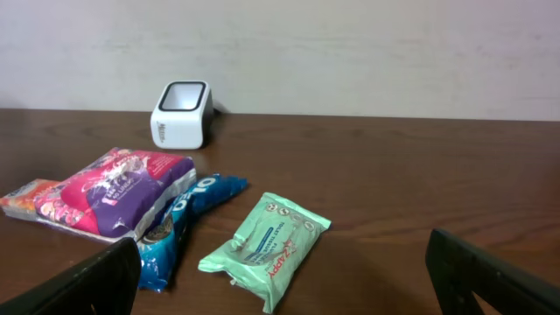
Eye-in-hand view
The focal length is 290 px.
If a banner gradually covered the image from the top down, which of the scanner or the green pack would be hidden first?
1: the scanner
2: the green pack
1
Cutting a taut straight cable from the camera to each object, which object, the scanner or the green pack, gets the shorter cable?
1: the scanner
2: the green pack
2
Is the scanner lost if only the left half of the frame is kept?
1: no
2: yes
1
